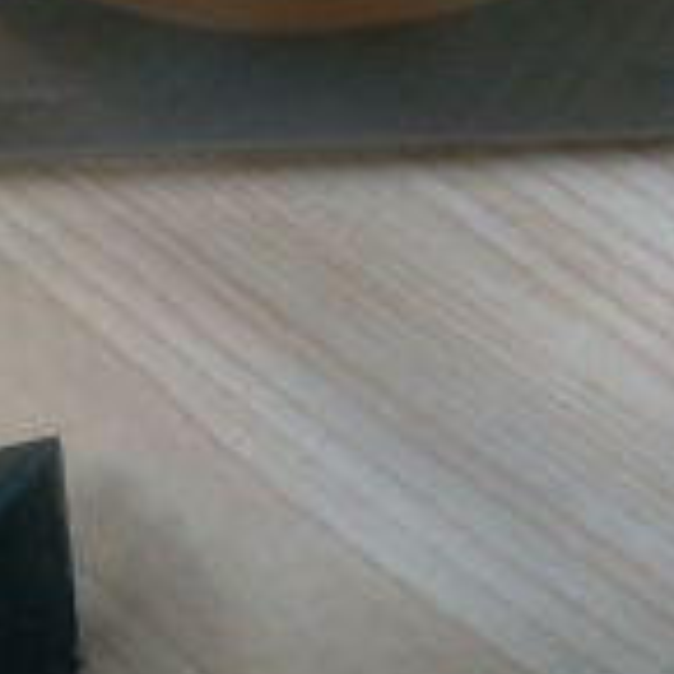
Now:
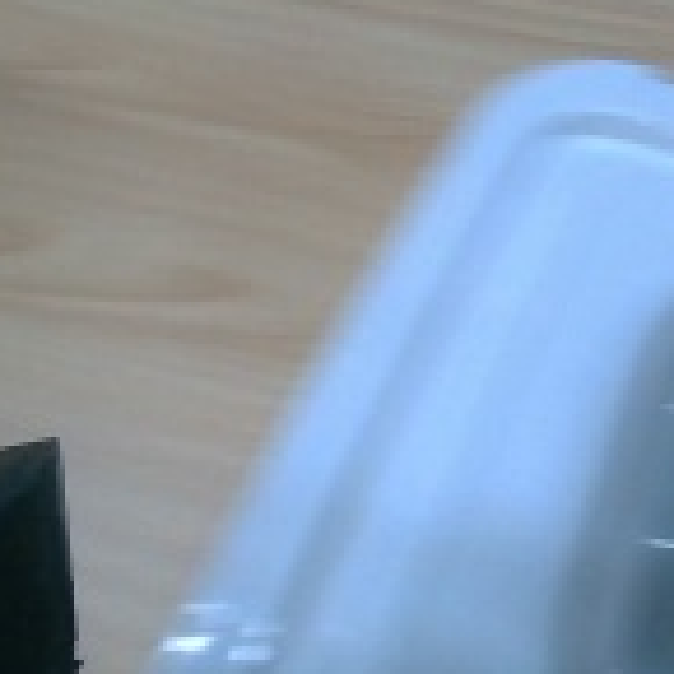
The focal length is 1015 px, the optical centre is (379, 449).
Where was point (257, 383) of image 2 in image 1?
out of view
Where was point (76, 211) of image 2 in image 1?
out of view
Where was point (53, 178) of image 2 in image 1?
out of view
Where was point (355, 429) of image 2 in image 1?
out of view
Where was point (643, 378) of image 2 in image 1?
out of view
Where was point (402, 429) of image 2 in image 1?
out of view
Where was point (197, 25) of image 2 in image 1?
out of view
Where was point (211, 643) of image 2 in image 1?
out of view
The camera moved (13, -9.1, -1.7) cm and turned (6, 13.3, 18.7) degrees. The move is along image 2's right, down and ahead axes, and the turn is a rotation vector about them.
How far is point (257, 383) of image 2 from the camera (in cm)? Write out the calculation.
In image 1: out of view, so can't triangulate
Depth by eye ≈ 20.9 cm
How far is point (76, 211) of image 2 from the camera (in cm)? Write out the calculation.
In image 1: out of view, so can't triangulate
Depth by eye ≈ 23.6 cm
